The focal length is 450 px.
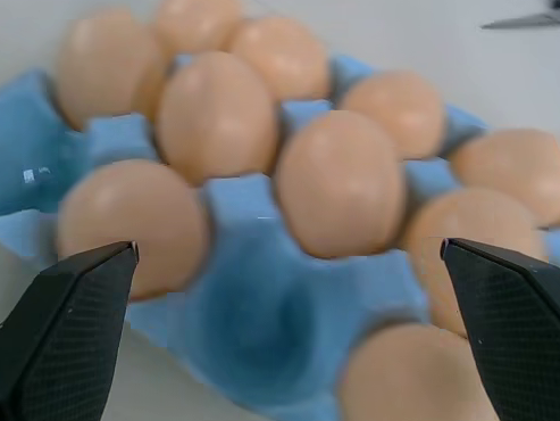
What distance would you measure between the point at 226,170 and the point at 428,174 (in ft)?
0.240

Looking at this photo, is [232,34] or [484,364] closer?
[484,364]

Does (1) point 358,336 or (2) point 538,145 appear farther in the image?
(2) point 538,145

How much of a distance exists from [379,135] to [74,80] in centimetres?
11.8

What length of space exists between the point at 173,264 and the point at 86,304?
0.052 meters

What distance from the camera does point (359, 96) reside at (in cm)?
18.9

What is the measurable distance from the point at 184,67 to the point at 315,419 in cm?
12.8

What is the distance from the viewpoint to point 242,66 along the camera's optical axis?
171 mm

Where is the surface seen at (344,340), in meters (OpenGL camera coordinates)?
(0.017, -0.035, -0.121)

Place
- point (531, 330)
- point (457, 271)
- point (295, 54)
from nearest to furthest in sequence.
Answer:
point (531, 330) < point (457, 271) < point (295, 54)

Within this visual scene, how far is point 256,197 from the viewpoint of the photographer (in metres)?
0.143

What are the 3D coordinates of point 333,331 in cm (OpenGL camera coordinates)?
(1.4, -3.3, -12.2)

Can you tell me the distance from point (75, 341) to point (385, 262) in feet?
0.294

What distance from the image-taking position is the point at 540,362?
0.069 meters

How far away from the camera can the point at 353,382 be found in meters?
0.113

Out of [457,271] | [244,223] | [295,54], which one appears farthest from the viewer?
[295,54]

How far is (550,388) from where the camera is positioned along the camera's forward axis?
0.217 ft

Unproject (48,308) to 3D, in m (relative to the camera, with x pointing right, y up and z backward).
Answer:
(-0.035, -0.015, -0.066)

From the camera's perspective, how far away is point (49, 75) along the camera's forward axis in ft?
0.585

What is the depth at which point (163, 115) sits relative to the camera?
16.1 centimetres

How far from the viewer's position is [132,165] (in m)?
0.134
